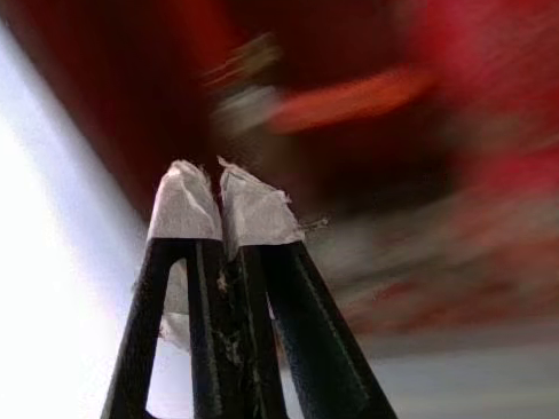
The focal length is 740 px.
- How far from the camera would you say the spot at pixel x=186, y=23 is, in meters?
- Around 0.401 m
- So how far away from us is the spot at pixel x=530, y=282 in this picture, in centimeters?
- Around 43.6 cm
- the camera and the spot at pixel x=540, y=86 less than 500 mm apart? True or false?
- True
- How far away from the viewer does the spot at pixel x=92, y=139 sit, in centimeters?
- Around 36.0 cm
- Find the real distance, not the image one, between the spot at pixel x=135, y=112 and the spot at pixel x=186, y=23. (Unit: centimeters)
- Around 5.5 cm
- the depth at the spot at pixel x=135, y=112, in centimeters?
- Around 39.8 cm
